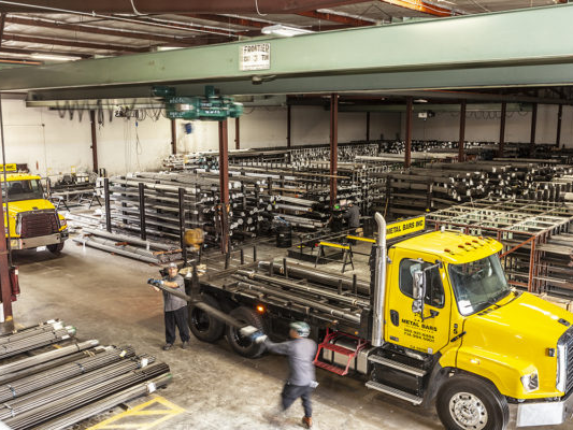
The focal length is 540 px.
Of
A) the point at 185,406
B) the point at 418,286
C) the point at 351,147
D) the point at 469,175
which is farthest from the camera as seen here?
the point at 351,147

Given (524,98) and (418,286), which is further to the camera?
(524,98)

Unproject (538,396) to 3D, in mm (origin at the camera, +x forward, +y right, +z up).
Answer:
(6994, 3219, -2318)

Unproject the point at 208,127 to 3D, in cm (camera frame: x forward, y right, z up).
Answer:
(3439, -497, 555)

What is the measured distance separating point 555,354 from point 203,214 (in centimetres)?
1338

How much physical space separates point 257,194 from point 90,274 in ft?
21.4

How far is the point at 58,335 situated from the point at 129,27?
931cm

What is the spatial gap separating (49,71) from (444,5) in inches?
343

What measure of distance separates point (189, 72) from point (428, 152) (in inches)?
1188

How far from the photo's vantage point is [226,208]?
17156 mm

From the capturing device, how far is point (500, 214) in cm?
1436

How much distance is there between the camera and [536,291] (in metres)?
12.2

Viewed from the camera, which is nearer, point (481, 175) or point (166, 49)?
point (166, 49)

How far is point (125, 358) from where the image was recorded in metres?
9.61

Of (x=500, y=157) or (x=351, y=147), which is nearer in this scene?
(x=500, y=157)

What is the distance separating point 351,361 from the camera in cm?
863

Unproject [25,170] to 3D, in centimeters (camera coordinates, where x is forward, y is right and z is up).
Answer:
(2561, -1235, 211)

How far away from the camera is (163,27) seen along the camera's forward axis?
50.5 feet

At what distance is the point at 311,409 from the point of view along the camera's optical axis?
25.6 feet

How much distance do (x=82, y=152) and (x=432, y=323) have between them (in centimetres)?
2507

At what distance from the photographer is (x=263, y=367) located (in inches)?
392

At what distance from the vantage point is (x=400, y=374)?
26.3 ft

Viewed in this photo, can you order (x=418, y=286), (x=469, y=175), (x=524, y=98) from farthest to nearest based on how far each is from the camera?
1. (x=524, y=98)
2. (x=469, y=175)
3. (x=418, y=286)
